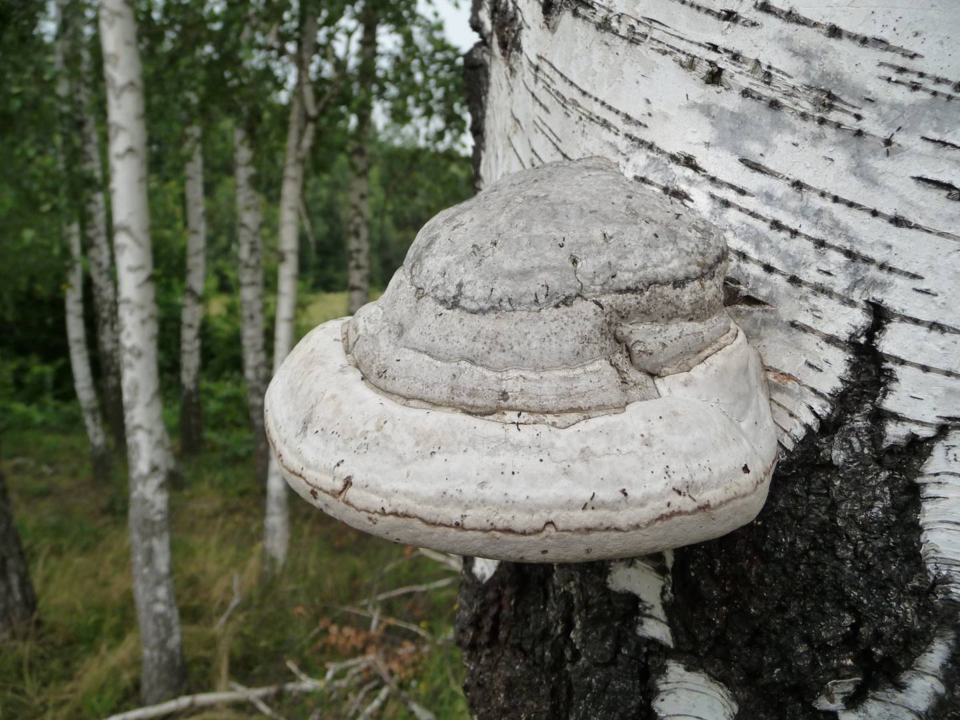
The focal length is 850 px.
(1) What's the distance from my viewpoint to the tinder fungus cap located at (535, 381)?
Solution: Roughly 31.1 centimeters.
(2) What's the distance from my viewpoint to pixel (815, 387)?
Solution: Roughly 32.1 centimeters.
(3) What's the distance from my viewpoint to pixel (599, 137)?
Solution: Roughly 34.9 centimeters.
(4) What's the distance from my viewpoint to pixel (689, 447)?
Solution: Roughly 30.5 centimeters.
(5) What's the distance from my viewpoint to pixel (579, 35)?
Solution: Roughly 35.1 centimeters.
(6) Give the 3D distance separating the tinder fungus cap located at (535, 381) and pixel (689, 447).
Solution: Roughly 6.0 centimeters.
